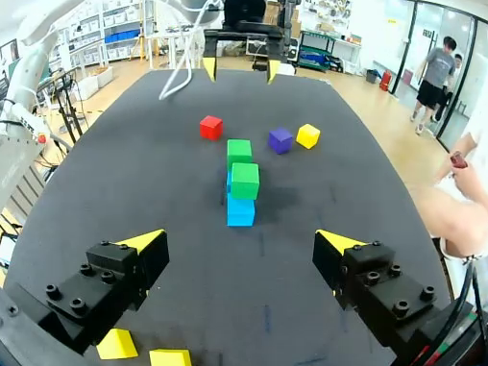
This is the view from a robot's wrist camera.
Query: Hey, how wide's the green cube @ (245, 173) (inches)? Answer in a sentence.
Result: The real-world width of the green cube @ (245, 173) is close to 1.1 in.
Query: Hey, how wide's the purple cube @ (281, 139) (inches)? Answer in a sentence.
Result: The real-world width of the purple cube @ (281, 139) is close to 1.6 in.
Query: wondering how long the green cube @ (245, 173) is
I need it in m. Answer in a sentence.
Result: The estimated length of the green cube @ (245, 173) is 0.040 m.
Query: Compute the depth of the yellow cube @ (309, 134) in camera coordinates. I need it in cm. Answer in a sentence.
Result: Along the camera's viewing axis, the yellow cube @ (309, 134) is 35.2 cm out.
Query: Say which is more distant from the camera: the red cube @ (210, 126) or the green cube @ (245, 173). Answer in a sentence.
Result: Measured from the camera, the farther of the red cube @ (210, 126) and the green cube @ (245, 173) is the red cube.
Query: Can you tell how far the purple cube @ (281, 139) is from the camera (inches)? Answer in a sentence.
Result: From the viewpoint of this photo, the purple cube @ (281, 139) is 13.0 in away.
